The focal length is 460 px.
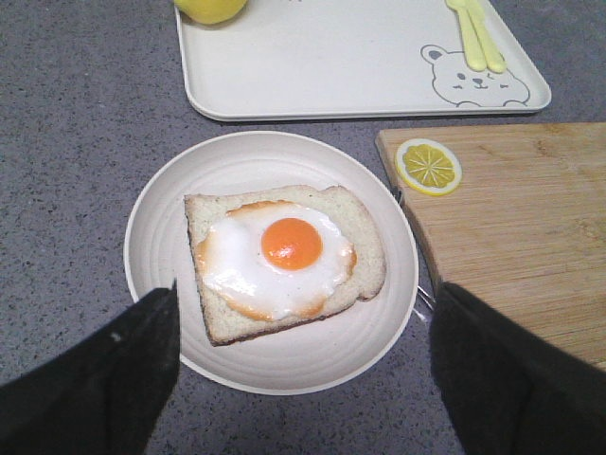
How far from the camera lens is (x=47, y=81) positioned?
15.26 inches

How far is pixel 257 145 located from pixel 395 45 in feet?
0.766

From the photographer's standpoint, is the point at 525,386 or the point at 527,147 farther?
the point at 527,147

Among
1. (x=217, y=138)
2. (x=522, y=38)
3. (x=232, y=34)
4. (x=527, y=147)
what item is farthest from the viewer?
(x=522, y=38)

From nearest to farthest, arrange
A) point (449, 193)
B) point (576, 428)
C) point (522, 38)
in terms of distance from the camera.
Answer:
point (576, 428), point (449, 193), point (522, 38)

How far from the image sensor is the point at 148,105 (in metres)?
0.394

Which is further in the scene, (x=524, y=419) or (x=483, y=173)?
(x=483, y=173)

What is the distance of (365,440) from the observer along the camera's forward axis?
0.282 meters

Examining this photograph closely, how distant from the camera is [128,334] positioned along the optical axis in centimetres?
8.5

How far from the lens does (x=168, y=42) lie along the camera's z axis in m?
0.441

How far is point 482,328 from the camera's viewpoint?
87mm

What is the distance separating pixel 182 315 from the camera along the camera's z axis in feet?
0.966

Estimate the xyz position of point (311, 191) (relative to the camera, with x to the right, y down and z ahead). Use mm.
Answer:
(6, -12, 351)

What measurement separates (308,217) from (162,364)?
0.237m

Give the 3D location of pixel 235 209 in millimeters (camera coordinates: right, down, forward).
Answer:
(-48, 2, 326)

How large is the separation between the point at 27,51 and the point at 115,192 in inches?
6.65

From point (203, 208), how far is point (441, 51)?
340mm

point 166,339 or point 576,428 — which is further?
point 166,339

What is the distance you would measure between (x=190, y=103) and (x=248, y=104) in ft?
0.175

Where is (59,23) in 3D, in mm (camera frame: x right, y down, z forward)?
(-224, -167, 428)

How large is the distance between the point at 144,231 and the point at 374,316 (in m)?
0.166

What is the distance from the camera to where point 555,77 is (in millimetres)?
533

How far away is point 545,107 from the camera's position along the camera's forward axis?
0.497 m
